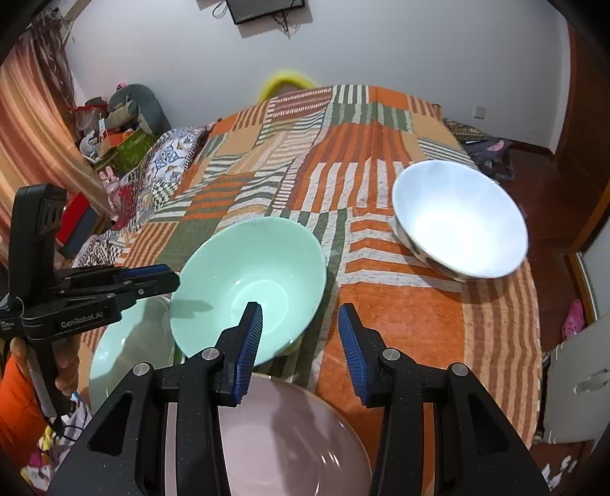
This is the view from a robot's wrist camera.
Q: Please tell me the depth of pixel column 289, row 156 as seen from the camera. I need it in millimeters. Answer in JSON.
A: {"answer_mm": 411}
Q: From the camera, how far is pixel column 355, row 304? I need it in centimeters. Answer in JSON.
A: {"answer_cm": 18.8}
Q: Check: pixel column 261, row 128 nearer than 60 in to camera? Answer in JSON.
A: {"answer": true}
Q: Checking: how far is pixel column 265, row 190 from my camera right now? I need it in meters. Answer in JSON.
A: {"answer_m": 0.317}
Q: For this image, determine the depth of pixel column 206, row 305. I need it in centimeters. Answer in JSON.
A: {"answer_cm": 21.2}
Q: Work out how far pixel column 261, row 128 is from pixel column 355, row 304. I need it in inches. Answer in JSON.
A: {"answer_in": 23.4}
